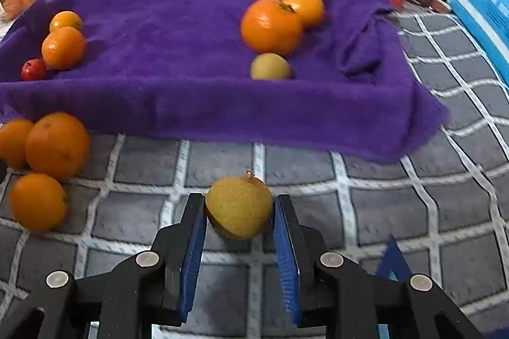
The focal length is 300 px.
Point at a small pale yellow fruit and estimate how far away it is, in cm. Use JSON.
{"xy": [270, 65], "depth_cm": 18.0}
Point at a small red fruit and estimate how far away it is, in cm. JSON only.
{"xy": [33, 69], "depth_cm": 20.7}
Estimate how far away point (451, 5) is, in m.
0.25
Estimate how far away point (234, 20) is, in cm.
25.5
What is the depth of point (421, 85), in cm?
17.9
